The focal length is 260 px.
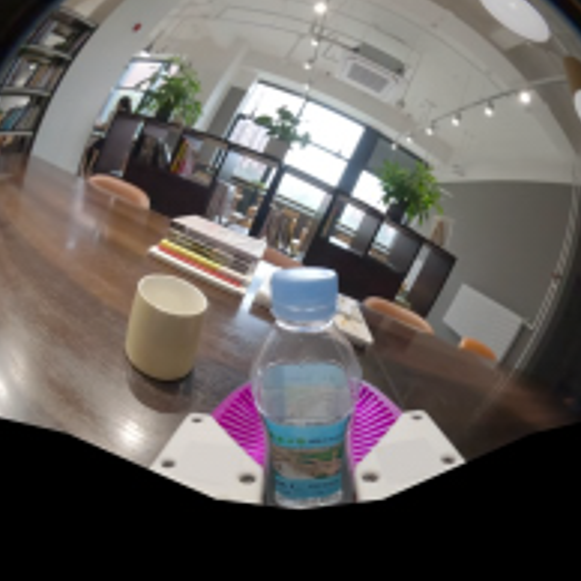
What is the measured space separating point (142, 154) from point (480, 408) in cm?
230.7

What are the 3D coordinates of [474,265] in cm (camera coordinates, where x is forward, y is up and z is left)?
(354.0, 36.8, -304.2)

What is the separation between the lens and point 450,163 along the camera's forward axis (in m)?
4.973

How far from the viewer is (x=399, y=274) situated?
1789mm

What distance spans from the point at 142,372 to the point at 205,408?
0.080 m

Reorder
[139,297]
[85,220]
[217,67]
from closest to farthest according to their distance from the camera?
[139,297], [85,220], [217,67]

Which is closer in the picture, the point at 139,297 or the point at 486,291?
the point at 139,297

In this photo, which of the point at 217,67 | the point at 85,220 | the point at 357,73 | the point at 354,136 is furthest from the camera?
the point at 354,136

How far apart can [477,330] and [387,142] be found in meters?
5.167

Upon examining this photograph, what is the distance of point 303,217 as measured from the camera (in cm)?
562.8

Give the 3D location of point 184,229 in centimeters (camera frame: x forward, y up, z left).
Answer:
(56.8, 14.0, 25.1)

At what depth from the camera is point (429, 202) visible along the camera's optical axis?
5.663ft

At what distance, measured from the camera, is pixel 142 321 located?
0.744ft

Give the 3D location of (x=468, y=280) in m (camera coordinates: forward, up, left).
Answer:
(3.592, 0.122, -2.927)

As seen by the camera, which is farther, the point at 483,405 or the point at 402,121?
the point at 402,121

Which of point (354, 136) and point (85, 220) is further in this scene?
point (354, 136)

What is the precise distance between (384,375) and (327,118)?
6708 millimetres

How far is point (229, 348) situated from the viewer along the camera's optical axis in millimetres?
370

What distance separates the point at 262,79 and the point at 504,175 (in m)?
6.050

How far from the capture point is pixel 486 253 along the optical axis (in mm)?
3319

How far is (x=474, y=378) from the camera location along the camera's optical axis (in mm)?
684

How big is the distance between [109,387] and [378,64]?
149.47 inches

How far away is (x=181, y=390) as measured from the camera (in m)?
0.256
